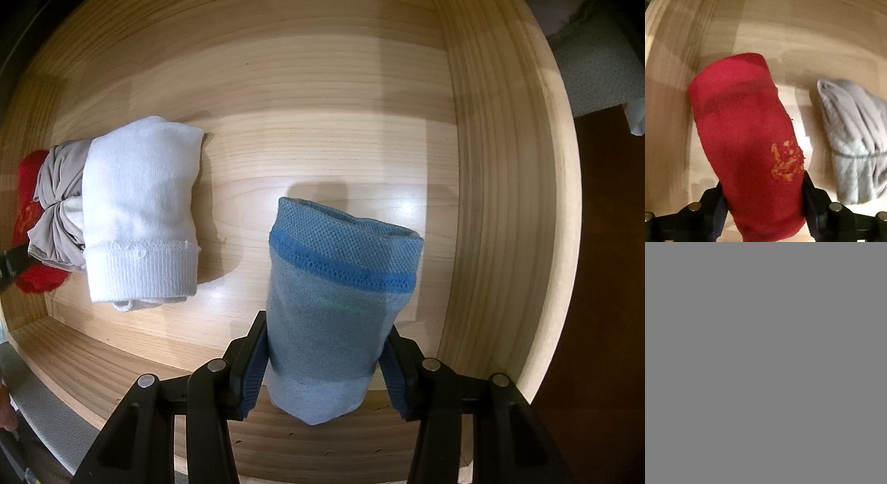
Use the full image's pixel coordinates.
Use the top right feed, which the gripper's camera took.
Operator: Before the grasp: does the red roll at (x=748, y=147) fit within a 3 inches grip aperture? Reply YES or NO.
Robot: YES
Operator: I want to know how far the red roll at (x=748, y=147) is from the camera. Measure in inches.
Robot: 3.3 inches
